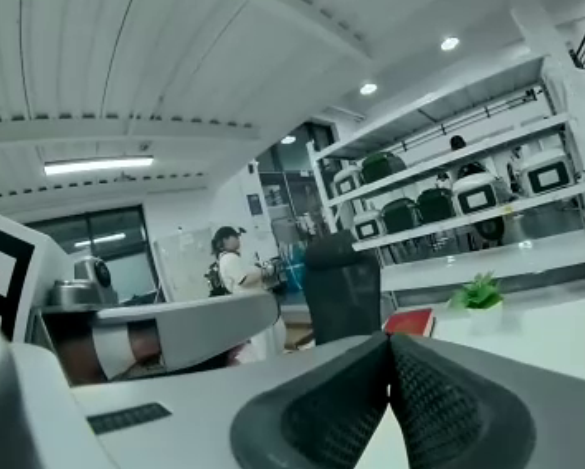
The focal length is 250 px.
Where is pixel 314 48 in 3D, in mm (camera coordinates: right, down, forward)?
(88, -1749, 2055)

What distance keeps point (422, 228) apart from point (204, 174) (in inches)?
166.75

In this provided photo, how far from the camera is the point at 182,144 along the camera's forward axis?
3.374 m

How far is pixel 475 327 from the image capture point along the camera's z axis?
0.596m

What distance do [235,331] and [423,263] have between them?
2306mm

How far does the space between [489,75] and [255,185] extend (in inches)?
199.76

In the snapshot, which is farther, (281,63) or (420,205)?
(281,63)

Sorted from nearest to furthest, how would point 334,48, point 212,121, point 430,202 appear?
point 430,202
point 334,48
point 212,121

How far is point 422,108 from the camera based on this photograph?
1423 mm

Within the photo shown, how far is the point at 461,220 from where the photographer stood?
1.304 m

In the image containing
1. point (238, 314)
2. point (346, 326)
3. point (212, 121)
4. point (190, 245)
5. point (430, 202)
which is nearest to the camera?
point (238, 314)

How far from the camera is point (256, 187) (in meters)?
5.687

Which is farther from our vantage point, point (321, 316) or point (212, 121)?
point (212, 121)

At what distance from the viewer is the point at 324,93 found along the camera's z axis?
260.7 centimetres

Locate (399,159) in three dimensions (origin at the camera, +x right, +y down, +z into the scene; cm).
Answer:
(84.3, -62.3, 184.9)

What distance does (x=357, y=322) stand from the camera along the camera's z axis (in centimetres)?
116.6

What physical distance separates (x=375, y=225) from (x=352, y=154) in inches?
29.55

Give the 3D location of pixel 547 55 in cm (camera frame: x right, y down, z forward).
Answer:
(133.4, -104.6, 68.6)

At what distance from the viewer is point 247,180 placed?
18.276 ft

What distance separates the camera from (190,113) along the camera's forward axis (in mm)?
2778

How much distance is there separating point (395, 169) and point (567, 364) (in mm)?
1733

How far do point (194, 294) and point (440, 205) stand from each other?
3773 mm
